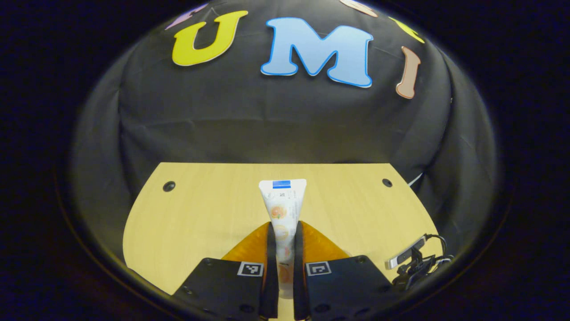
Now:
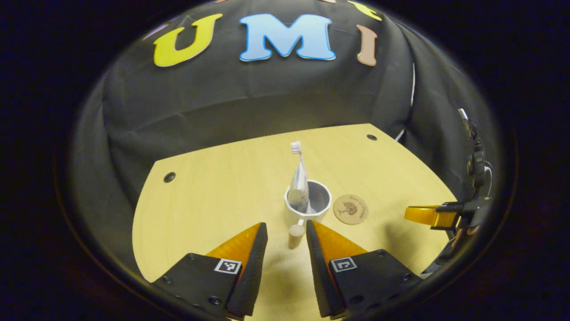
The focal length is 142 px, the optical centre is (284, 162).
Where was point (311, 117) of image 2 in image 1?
[329, 149]
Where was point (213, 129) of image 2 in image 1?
[221, 145]
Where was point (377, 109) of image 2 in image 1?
[401, 150]
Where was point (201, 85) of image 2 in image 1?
[215, 95]
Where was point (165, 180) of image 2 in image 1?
[165, 188]
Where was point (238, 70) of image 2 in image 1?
[256, 83]
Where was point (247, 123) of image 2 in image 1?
[257, 145]
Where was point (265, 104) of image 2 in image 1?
[281, 128]
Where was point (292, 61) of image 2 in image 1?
[320, 83]
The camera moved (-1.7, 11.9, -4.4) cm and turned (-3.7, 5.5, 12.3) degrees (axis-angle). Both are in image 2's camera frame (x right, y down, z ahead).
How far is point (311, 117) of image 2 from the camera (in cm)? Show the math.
Same point in image 1: (329, 149)
Lens distortion: too large to triangulate
Estimated depth ≈ 68.4 cm
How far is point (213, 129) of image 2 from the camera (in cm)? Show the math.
Same point in image 1: (221, 145)
Lens distortion: too large to triangulate
Estimated depth ≈ 60.8 cm
